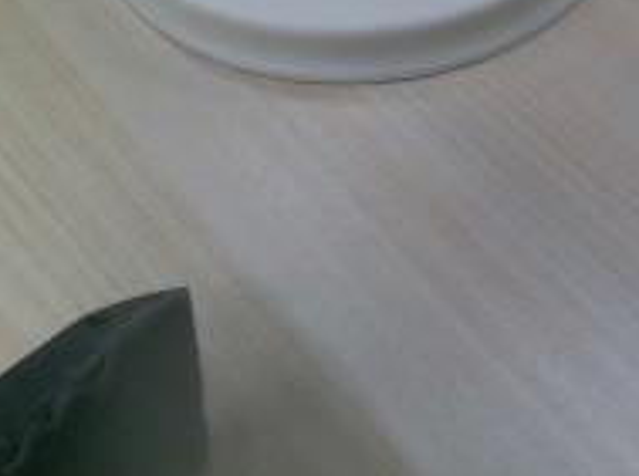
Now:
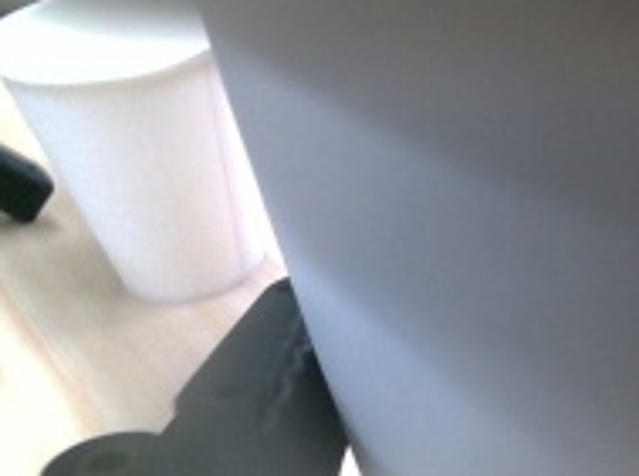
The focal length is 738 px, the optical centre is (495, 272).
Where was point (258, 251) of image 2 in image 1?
out of view
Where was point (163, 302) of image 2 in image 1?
out of view
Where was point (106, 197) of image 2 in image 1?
out of view
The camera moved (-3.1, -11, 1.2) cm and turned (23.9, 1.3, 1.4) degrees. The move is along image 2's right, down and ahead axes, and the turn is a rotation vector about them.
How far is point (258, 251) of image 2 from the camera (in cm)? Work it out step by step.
In image 1: out of view, so can't triangulate
Depth by eye ~ 27.9 cm
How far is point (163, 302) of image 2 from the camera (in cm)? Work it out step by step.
In image 1: out of view, so can't triangulate
Depth by eye ~ 26.6 cm
